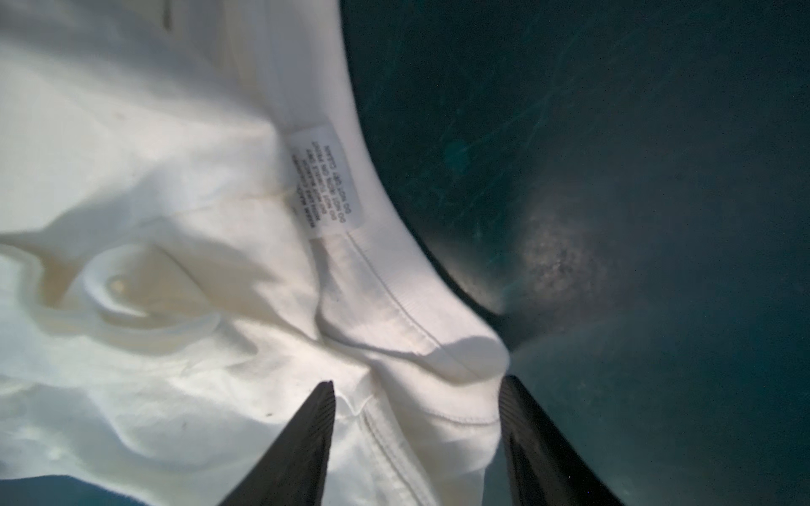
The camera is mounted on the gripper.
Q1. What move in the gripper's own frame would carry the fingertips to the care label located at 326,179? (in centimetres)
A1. Roughly 2.2 centimeters to the left, 6.5 centimeters up and 1.9 centimeters forward.

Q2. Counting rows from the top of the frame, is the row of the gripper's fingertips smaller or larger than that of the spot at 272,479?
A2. The row number is smaller for the gripper's fingertips.

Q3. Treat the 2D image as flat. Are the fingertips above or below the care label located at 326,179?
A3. The fingertips appear below the care label located at 326,179 in the 2D image.

